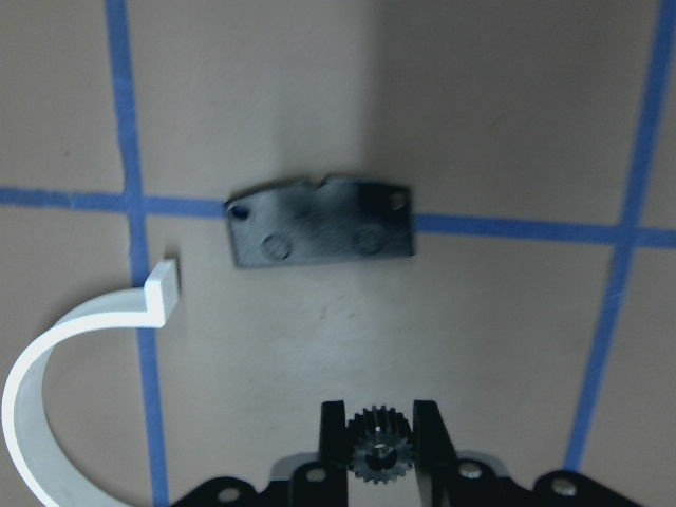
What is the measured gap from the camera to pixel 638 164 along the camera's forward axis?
217 millimetres

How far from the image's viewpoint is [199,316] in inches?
9.82

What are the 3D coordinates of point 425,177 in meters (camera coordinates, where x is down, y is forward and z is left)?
(-0.034, 0.223, -0.038)

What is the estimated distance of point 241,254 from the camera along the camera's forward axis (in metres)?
0.232

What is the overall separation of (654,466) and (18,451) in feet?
1.136

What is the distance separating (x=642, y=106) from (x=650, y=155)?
0.022 m

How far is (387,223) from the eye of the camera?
22.5 centimetres

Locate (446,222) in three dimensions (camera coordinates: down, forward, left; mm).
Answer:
(-14, 229, -48)

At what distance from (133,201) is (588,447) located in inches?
10.66

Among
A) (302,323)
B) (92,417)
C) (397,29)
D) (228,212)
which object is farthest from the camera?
(92,417)

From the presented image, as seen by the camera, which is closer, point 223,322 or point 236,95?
point 236,95

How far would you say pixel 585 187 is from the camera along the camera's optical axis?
0.720 ft

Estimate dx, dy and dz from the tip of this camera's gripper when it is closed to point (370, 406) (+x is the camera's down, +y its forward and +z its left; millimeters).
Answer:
(25, 105, -3)

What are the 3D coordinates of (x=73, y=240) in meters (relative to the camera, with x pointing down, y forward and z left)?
(-0.006, 0.237, 0.131)

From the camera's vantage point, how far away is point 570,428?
263 millimetres

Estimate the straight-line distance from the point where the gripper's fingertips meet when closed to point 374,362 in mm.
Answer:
96

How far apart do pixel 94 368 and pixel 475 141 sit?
0.226 meters

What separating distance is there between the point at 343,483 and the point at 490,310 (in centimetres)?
15.2

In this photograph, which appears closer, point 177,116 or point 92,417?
point 177,116

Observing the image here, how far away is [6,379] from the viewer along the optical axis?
10.47 inches

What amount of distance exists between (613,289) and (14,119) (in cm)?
29.0

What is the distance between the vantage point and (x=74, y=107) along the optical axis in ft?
0.707

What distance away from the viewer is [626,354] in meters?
0.247

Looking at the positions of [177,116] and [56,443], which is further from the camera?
[56,443]

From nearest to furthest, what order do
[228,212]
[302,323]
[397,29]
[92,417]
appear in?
[397,29]
[228,212]
[302,323]
[92,417]

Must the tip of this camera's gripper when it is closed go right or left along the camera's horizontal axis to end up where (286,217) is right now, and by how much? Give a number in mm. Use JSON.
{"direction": "left", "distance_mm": 38}

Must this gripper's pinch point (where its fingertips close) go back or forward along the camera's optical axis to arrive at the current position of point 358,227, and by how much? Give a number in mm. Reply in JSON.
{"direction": "forward", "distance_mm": 66}
